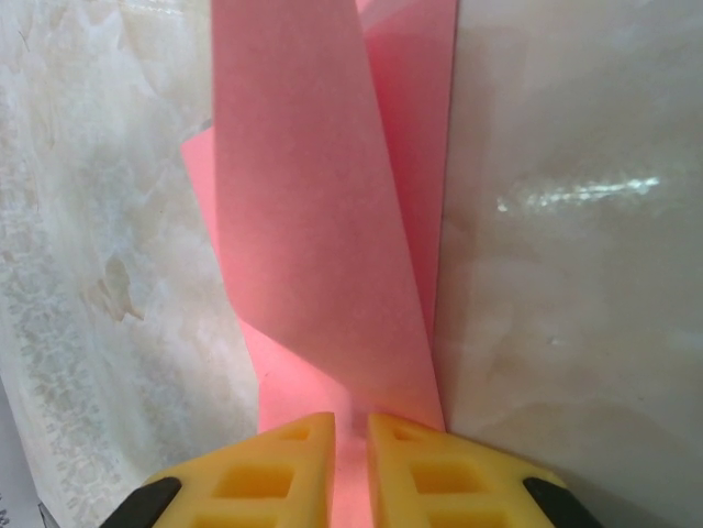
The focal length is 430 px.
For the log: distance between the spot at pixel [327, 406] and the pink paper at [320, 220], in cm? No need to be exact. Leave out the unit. 4
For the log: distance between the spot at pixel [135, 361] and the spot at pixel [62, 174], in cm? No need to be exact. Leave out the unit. 9
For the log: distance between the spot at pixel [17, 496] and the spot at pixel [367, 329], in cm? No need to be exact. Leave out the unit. 71
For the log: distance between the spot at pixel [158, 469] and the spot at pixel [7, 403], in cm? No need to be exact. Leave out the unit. 50
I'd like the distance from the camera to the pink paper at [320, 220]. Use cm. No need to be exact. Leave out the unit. 7
